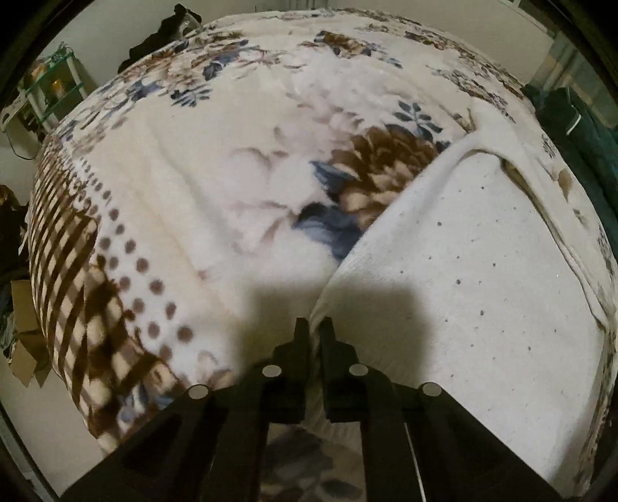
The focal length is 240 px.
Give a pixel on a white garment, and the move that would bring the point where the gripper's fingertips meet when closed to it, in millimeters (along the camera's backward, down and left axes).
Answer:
[464, 278], offset (-12, -25, -110)

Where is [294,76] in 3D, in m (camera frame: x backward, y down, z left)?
(-0.217, -0.227, 0.018)

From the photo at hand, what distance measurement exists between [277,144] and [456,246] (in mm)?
154

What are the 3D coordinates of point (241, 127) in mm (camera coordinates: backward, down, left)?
(-167, -115, 57)

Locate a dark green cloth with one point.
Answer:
(576, 128)

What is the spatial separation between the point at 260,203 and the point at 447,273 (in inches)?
5.18

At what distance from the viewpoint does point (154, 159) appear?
0.479 ft

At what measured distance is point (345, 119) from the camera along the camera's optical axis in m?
0.183

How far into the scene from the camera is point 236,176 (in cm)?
14.7

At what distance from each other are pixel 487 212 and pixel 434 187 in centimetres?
7.0

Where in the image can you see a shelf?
(58, 89)

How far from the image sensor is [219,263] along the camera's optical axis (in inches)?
4.95

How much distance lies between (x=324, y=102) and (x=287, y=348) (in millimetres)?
220

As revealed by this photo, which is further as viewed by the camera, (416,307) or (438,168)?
(438,168)

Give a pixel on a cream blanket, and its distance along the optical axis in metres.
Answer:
[216, 185], 0.142 metres

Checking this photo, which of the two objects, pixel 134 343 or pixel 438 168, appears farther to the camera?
pixel 438 168

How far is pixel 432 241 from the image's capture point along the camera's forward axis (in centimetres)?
14.7

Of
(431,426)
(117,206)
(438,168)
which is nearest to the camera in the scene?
(431,426)

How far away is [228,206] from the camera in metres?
0.138

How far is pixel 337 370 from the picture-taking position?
3.16 inches

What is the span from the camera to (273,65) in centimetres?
22.7
